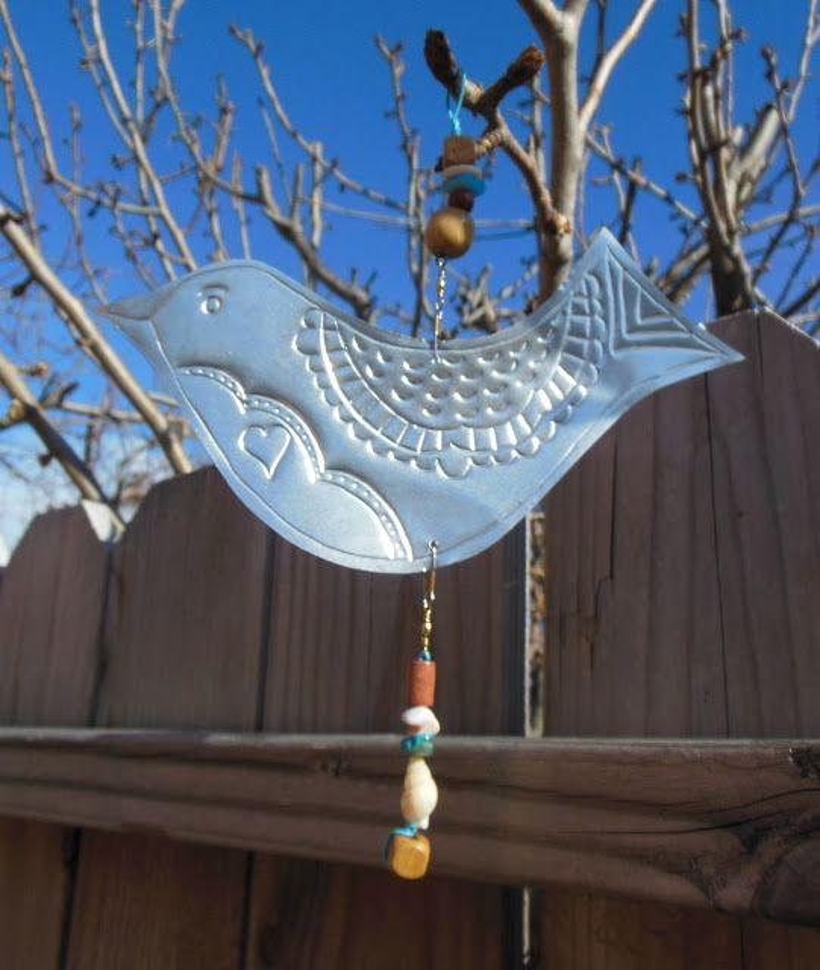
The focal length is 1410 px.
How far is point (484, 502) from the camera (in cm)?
104.5
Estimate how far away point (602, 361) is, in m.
1.078
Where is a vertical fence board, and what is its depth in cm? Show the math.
Position in the image: (366, 694)
Edge pixels: (366, 967), (393, 576)
Size in the image = sqrt((393 - 366)^2 + (967 - 576)^2) = 392 px
Physical size ≈ 35.0 cm
Depth = focal length * physical size / size in the image = 1410 * 35.0 / 392 = 125.9 cm
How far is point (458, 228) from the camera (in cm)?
113.5
